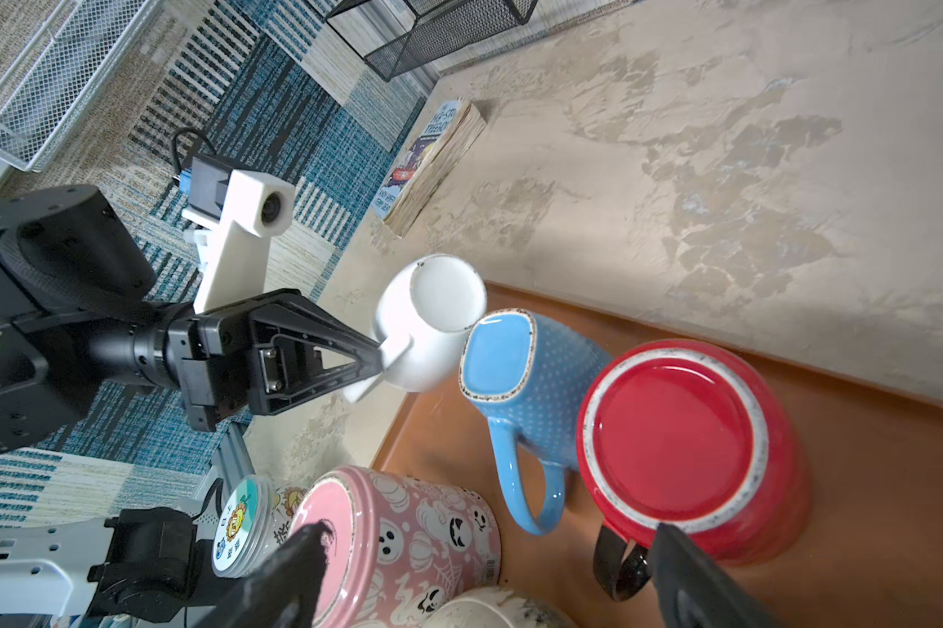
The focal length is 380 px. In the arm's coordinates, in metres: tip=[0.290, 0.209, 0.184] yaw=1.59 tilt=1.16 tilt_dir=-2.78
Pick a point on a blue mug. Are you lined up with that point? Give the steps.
Blue mug: at (530, 367)
Where the gripper would land if it went straight down: (628, 567)
Offset right in the image: about -0.016 m
Offset up in the image: about 0.078 m
Image right, in the arm's axes = (cos(yaw), sin(yaw)) = (cos(1.59), sin(1.59)) = (-0.019, 1.000)
Image up, in the arm's axes = (-sin(yaw), cos(yaw)) = (-1.000, -0.019)
Move = offset right * image right + offset up * image up = -0.016 * (-0.019, 1.000) + 0.078 * (-1.000, -0.019) = (-0.078, -0.017) m
Goal = tip + move = (0.290, 0.209) + (-0.078, -0.017) = (0.212, 0.192) m
Length of the move = sqrt((-0.078)^2 + (-0.017)^2) = 0.080 m
Lined up (within 0.02 m)? 0.080 >= 0.02, so no
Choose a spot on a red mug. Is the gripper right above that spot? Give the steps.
Red mug: at (688, 448)
Where the gripper would land if it went straight down: (628, 567)
Offset right in the image: about 0.039 m
Offset up in the image: about 0.035 m
Image right, in the arm's axes = (cos(yaw), sin(yaw)) = (cos(1.59), sin(1.59)) = (-0.019, 1.000)
Image up, in the arm's axes = (-sin(yaw), cos(yaw)) = (-1.000, -0.019)
Move = offset right * image right + offset up * image up = 0.039 * (-0.019, 1.000) + 0.035 * (-1.000, -0.019) = (-0.036, 0.038) m
Goal = tip + move = (0.290, 0.209) + (-0.036, 0.038) = (0.254, 0.247) m
Length of the move = sqrt((-0.036)^2 + 0.038^2) = 0.052 m
Lined up (within 0.02 m)? 0.052 >= 0.02, so no
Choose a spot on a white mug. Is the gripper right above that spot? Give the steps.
White mug: at (432, 303)
Where the gripper would land if it went straight down: (628, 567)
Offset right in the image: about -0.077 m
Offset up in the image: about 0.137 m
Image right, in the arm's axes = (cos(yaw), sin(yaw)) = (cos(1.59), sin(1.59)) = (-0.019, 1.000)
Image up, in the arm's axes = (-sin(yaw), cos(yaw)) = (-1.000, -0.019)
Move = offset right * image right + offset up * image up = -0.077 * (-0.019, 1.000) + 0.137 * (-1.000, -0.019) = (-0.136, -0.080) m
Goal = tip + move = (0.290, 0.209) + (-0.136, -0.080) = (0.154, 0.129) m
Length of the move = sqrt((-0.136)^2 + (-0.080)^2) = 0.158 m
Lined up (within 0.02 m)? 0.158 >= 0.02, so no
